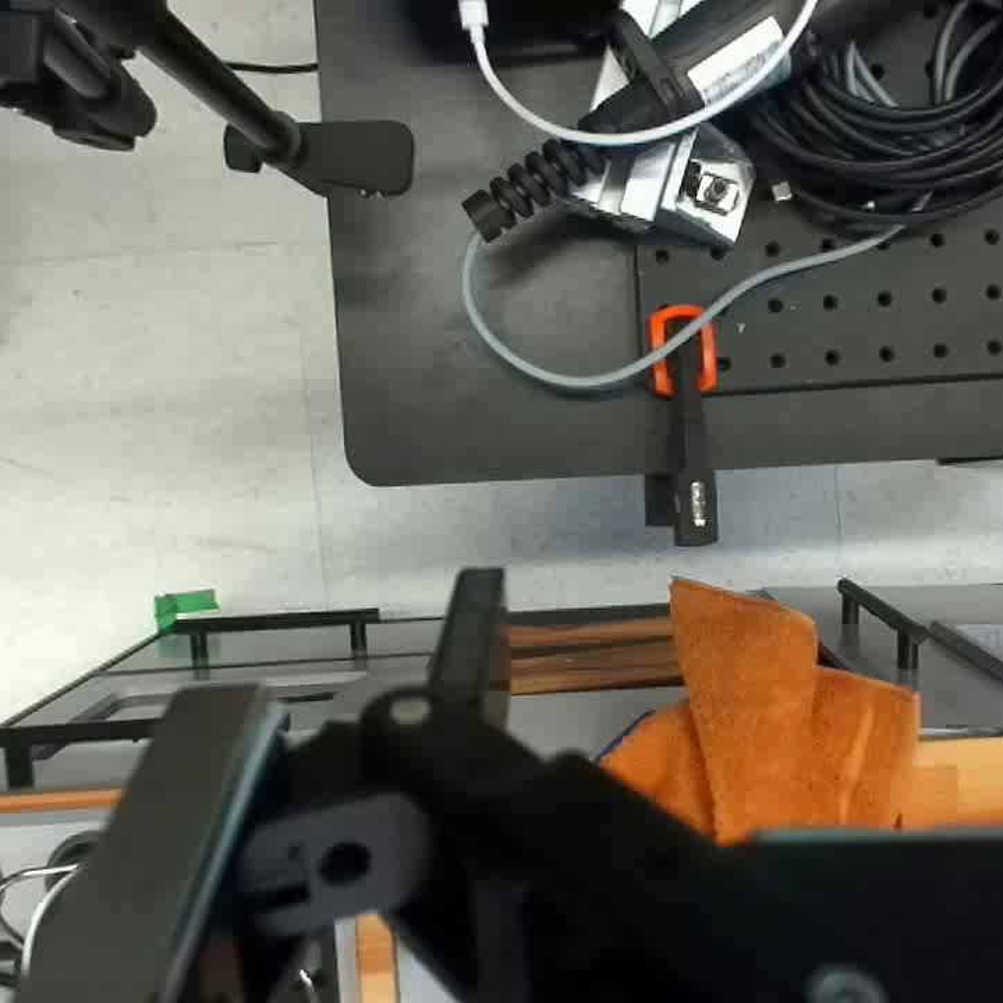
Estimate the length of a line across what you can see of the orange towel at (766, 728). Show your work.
True span ≈ 16.3 cm
Opposite edges: (685, 696), (916, 787)
Span in pixels = √((916 - 685)² + (787 - 696)²) = 248 px
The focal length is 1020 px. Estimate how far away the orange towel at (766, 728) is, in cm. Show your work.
Depth = focal length × true span / span in pixels = 1020 × 16.3 / 248 = 67.0 cm
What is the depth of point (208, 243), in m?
1.20
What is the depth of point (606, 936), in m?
0.10
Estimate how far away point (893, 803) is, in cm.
65.5
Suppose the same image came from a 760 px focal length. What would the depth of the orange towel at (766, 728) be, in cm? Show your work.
Depth = focal length × true span / span in pixels = 760 × 16.3 / 248 = 50.0 cm
